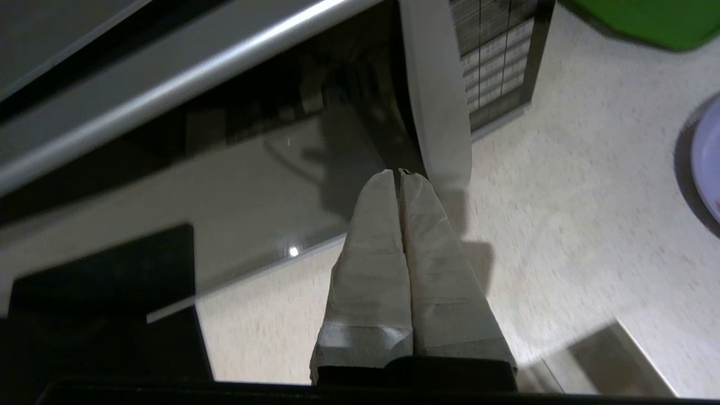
Question: The button panel at [494, 55] vs pixel [682, 63]: is the first one nearer the camera? (yes/no)
Answer: yes

Question: So is pixel [499, 35] further from the camera than 16 inches, would you say? (yes/no)
Answer: no

Question: Could you tell me how far apart the button panel at [494, 55] and pixel [633, 387] really are?
Answer: ~11.9 inches

Question: How far away does pixel [688, 39] sit from the point where this was shot?
Answer: ~13.5 inches

Question: Seen from the camera, which is farther off, pixel [237, 277] or pixel [701, 383]?
Answer: pixel [237, 277]

Question: what is distance of pixel [531, 324] to the camera
Answer: ~12.8 inches

Question: Estimate the distance that separates pixel [237, 277] and pixel [531, 324].
Answer: ~11.9 inches

